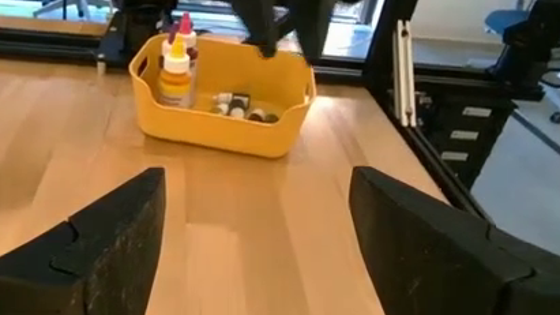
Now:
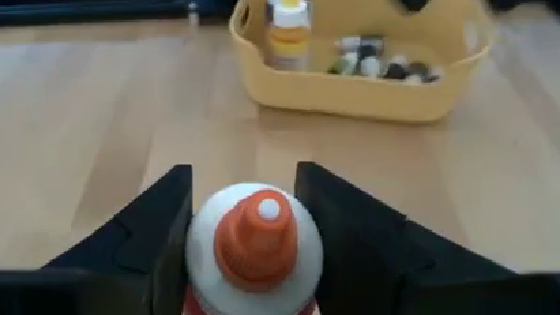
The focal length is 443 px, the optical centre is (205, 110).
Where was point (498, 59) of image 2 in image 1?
[331, 122]
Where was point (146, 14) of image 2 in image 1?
[58, 59]
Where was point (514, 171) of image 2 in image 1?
[329, 194]
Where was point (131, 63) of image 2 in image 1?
[40, 96]
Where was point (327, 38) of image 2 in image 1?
[207, 92]
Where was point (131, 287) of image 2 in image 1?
on the gripper
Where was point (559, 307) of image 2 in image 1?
on the gripper
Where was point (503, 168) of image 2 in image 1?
[322, 192]
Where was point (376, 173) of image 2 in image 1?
[232, 191]
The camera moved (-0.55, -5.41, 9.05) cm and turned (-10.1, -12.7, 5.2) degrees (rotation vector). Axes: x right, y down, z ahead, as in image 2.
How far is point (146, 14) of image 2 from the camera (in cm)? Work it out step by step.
In image 1: (58, 59)
Lens distortion: small
With the camera's turn undone = (58, 59) rotated by (10.1, 12.7, -5.2) degrees = (151, -9)
Disparity in y = -9 - 14 = -23 px
Pixels from centre = -9 - 110 = -119 px
Depth = (focal length * move down - pixels from centre * move ahead) / disparity = (443 * (-5.41) - (-119) * 9.05) / (-23) = (-2396.63 - (-1076.95)) / (-23) = -1319.68 / (-23) = 57.4 cm
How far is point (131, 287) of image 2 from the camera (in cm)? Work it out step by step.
In image 1: it moves with the camera, so can't triangulate
Depth by eye ~ 5.2 cm
